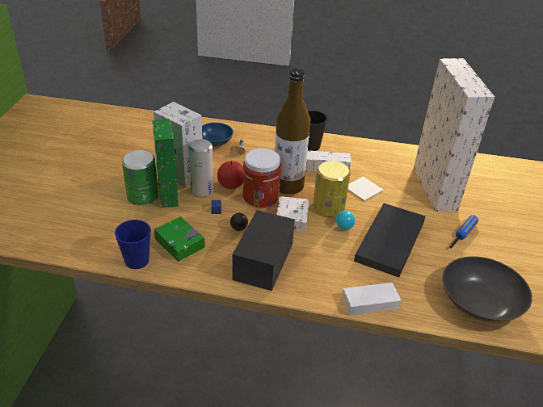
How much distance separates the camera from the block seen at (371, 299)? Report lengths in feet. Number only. 3.7
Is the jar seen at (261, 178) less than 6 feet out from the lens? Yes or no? yes
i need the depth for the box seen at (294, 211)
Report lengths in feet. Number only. 4.3
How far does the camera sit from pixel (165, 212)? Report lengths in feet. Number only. 4.4
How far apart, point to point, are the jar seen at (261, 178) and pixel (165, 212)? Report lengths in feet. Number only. 0.8
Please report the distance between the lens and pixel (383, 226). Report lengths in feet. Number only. 4.3
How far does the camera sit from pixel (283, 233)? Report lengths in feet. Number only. 3.9
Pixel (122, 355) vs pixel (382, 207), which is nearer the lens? pixel (382, 207)
